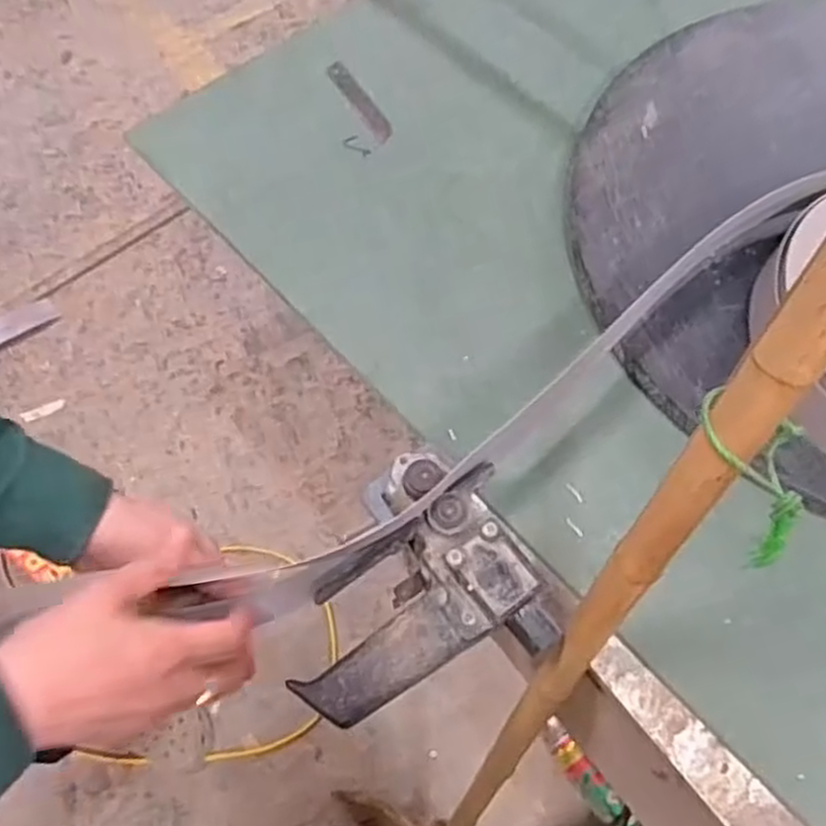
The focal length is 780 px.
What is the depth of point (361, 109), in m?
0.666
